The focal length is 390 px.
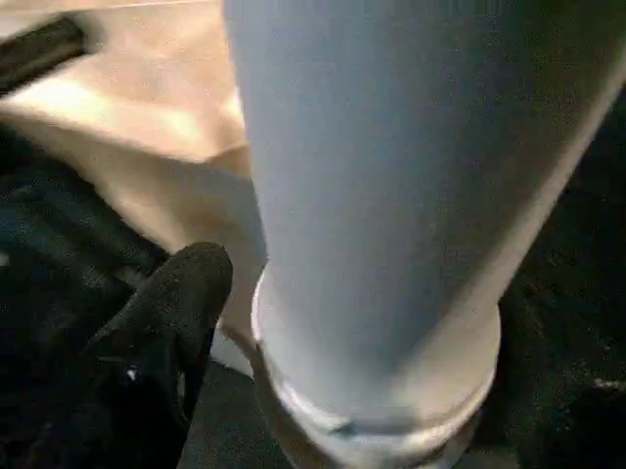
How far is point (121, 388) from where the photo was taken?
0.065 meters

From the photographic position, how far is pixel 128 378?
6.6cm

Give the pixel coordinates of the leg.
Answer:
(391, 194)
